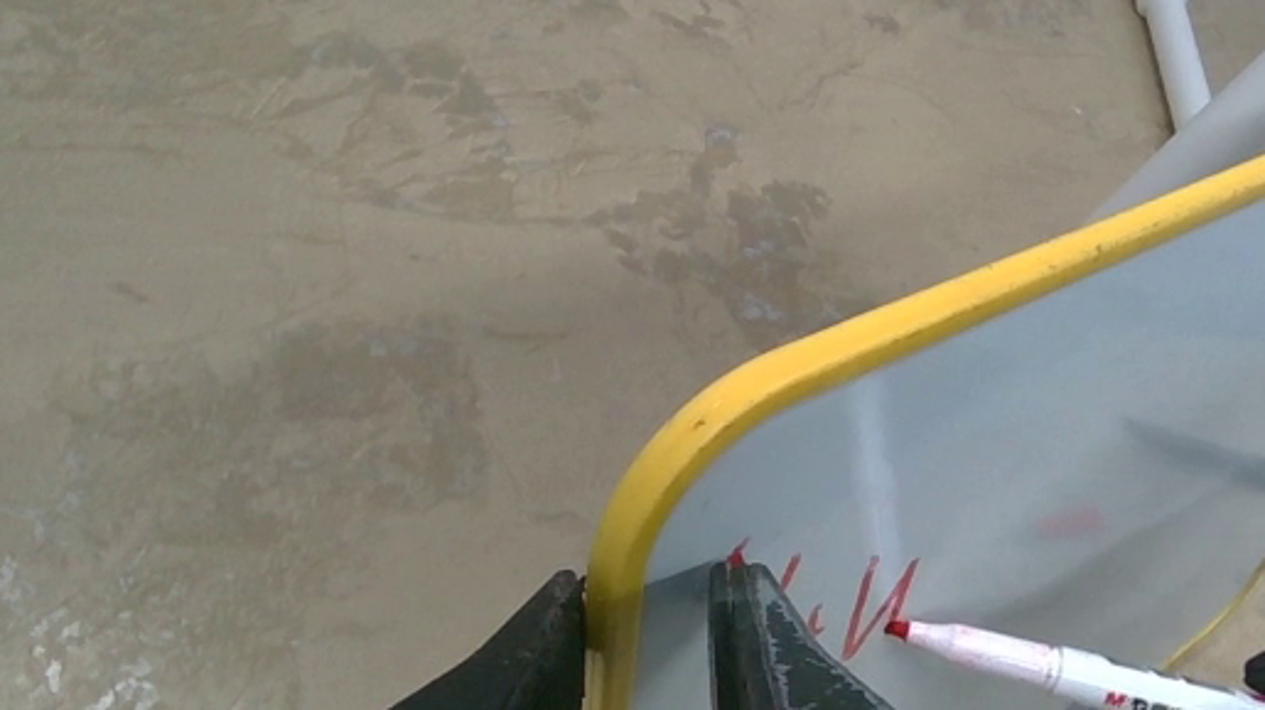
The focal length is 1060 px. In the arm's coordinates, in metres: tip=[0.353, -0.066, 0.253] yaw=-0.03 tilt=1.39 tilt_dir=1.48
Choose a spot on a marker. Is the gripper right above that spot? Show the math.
Marker: at (1077, 676)
Where the gripper would land: (664, 583)
Error right in the picture ≈ 0.092 m
Error up in the picture ≈ 0.005 m, ignoring height (the point only appears below the landing spot because of the viewpoint)
Picture right, in the arm's axes = (cos(yaw), sin(yaw)) = (cos(-0.03), sin(-0.03)) = (1.000, -0.030)
Picture up, in the arm's axes = (-sin(yaw), cos(yaw)) = (0.030, 1.000)
Move = error right × picture right + error up × picture up = 0.092 × (1.000, -0.030) + 0.005 × (0.030, 1.000) = (0.092, 0.002) m
Target = tip + move = (0.353, -0.066) + (0.092, 0.002) = (0.445, -0.064) m
Length of the move = √(0.092² + 0.002²) = 0.092 m
Lined up (within 0.02 m)? 0.092 ≥ 0.02, so no
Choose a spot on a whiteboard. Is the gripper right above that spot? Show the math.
Whiteboard: at (1140, 377)
Where the gripper would land: (664, 583)
Error right in the picture ≈ 0.101 m
Error up in the picture ≈ 0.061 m
Picture right, in the arm's axes = (cos(yaw), sin(yaw)) = (cos(-0.03), sin(-0.03)) = (1.000, -0.030)
Picture up, in the arm's axes = (-sin(yaw), cos(yaw)) = (0.030, 1.000)
Move = error right × picture right + error up × picture up = 0.101 × (1.000, -0.030) + 0.061 × (0.030, 1.000) = (0.103, 0.058) m
Target = tip + move = (0.353, -0.066) + (0.103, 0.058) = (0.456, -0.008) m
Length of the move = √(0.103² + 0.058²) = 0.118 m
Lined up (within 0.02 m)? 0.118 ≥ 0.02, so no
